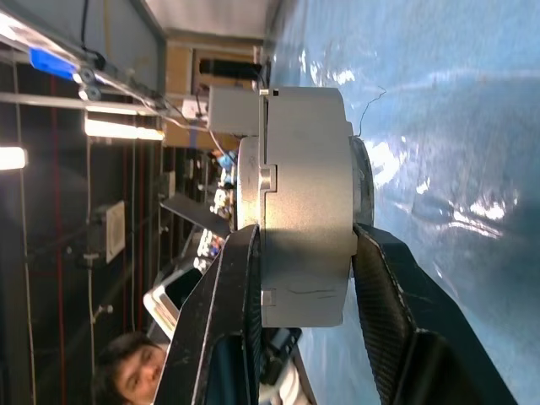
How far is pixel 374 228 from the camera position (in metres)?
0.090

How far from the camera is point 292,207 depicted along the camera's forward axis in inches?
3.57

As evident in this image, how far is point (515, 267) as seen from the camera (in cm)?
12.2

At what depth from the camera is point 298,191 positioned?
91 millimetres

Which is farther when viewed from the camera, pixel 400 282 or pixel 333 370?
pixel 333 370

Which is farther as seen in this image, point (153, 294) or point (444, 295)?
point (153, 294)

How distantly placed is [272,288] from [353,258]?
25mm

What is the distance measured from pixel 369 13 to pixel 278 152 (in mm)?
252

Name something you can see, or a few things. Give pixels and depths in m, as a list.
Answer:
- housing (304, 169): 0.092 m
- person (127, 367): 0.889 m

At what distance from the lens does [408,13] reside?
0.214 meters

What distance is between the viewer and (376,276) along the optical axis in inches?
2.97

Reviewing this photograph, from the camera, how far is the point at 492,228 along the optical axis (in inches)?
5.30

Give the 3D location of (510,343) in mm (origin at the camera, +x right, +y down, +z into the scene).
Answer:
(90, 52, 122)

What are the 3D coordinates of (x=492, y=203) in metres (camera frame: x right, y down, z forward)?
(0.093, 0.000, 0.136)

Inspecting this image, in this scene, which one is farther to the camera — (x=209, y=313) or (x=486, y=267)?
(x=486, y=267)

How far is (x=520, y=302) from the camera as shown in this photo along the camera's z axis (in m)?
0.119

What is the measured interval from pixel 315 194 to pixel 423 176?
0.121m

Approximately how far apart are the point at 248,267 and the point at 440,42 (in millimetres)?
177
